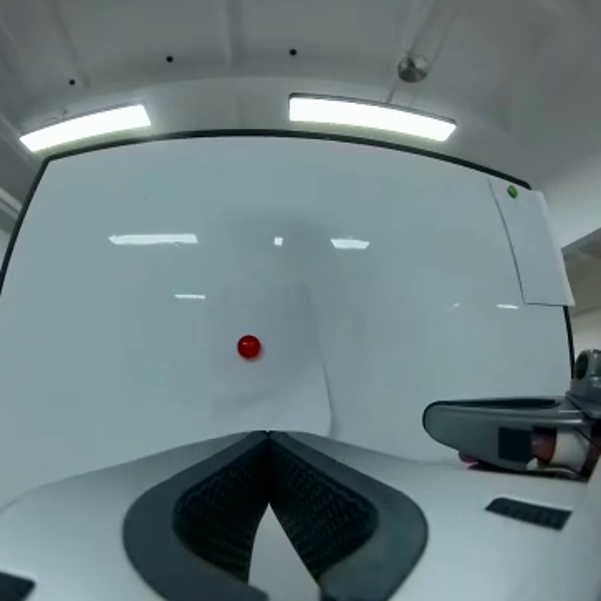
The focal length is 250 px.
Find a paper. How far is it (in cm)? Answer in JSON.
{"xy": [278, 391], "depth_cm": 31.1}
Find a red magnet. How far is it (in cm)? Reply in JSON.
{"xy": [249, 348], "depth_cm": 31.5}
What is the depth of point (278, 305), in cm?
33.6
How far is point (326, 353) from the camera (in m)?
0.32
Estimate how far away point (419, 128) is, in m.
1.39
